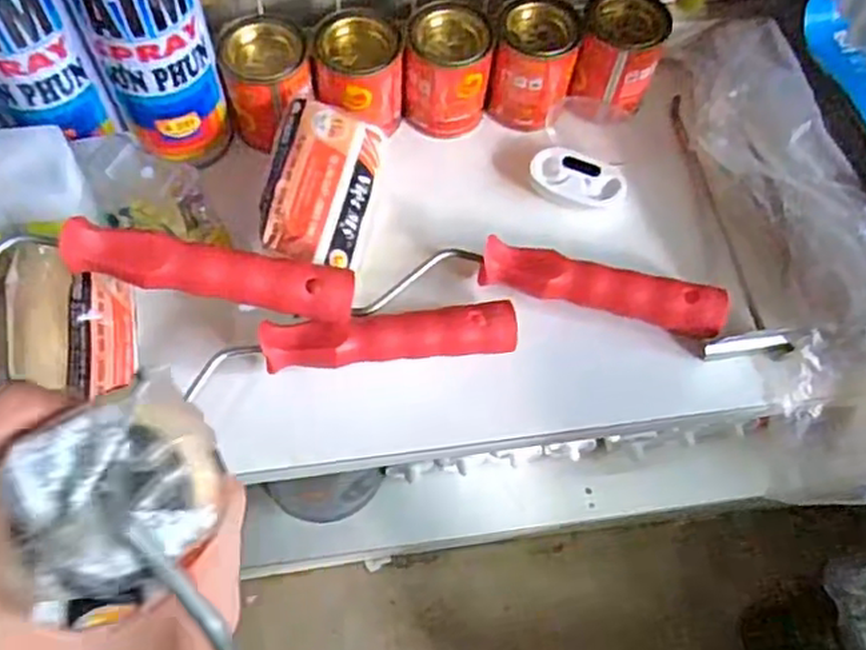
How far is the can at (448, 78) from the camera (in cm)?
48.8
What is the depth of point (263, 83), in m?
0.44
